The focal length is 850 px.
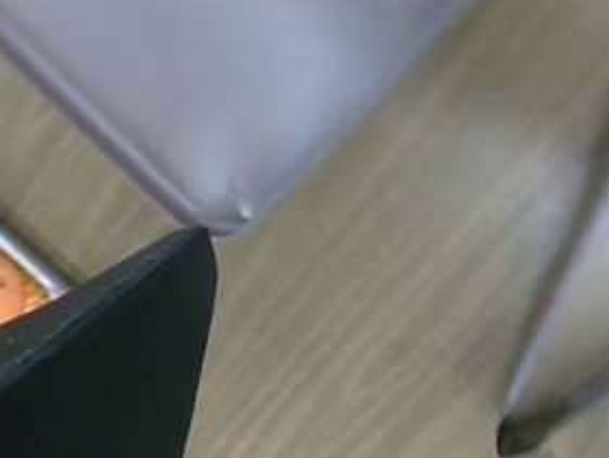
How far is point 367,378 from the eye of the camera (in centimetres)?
31.9

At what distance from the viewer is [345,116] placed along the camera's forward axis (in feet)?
0.997

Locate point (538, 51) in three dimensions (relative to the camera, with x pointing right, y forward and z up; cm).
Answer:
(7.9, 27.9, 6.0)

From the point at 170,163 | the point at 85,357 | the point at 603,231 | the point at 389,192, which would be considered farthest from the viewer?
the point at 170,163

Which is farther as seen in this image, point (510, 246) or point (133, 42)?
point (133, 42)

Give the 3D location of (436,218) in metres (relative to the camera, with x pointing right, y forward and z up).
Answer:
(0.047, 0.300, 0.004)

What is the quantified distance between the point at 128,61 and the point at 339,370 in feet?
0.451

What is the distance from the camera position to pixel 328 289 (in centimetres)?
31.8

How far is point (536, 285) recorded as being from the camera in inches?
11.49

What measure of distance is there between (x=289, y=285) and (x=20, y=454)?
22.9 centimetres

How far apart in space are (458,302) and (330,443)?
0.077m

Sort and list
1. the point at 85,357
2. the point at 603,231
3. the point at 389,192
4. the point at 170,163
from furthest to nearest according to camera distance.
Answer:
the point at 170,163 > the point at 389,192 > the point at 603,231 > the point at 85,357

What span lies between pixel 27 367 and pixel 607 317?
23.4 centimetres

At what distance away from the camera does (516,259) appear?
0.293 meters

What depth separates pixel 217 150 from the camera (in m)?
0.322

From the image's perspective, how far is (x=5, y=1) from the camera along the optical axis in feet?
1.113

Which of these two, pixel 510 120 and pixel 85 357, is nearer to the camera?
pixel 85 357

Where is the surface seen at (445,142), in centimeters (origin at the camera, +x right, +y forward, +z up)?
(5.0, 29.4, 3.0)

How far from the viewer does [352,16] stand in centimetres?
29.7

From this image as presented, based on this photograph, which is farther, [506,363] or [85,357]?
[506,363]

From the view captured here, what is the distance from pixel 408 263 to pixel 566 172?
6.5cm

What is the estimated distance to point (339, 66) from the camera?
0.990 feet
